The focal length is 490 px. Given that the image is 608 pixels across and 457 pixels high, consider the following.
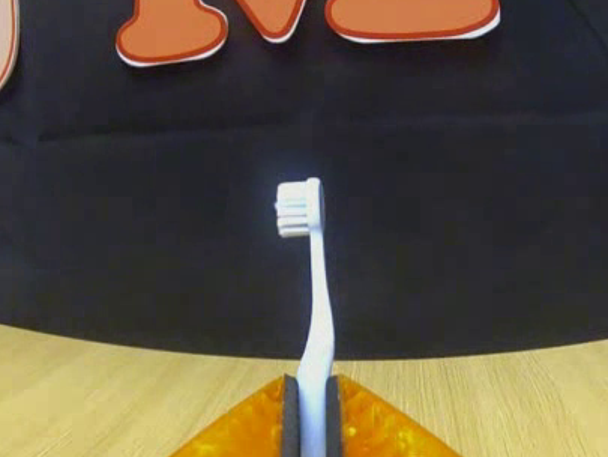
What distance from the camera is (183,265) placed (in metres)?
0.558

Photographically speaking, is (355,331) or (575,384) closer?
(575,384)

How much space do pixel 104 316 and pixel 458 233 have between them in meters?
0.484

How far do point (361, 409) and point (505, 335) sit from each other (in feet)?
1.524

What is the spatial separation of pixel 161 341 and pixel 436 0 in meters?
0.572

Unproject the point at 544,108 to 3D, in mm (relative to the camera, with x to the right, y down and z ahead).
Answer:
(229, -123, 404)

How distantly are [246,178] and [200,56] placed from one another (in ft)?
0.488

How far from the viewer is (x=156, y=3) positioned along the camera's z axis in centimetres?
41.6

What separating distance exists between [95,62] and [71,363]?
44.7cm

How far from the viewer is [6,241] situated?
61.8 cm

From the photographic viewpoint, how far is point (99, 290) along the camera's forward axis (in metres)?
0.610

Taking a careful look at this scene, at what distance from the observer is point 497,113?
41.5cm

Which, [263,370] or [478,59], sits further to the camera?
[263,370]

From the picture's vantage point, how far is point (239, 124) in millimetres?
467

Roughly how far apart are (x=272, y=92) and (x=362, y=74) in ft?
0.294

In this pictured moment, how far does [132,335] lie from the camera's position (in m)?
0.634

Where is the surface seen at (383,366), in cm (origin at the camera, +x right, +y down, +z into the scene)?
(9.4, 18.7, 54.9)

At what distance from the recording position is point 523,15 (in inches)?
14.44

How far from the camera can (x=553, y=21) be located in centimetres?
36.3

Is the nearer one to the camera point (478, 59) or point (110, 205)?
point (478, 59)

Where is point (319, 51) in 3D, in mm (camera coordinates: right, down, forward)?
(14, -185, 419)
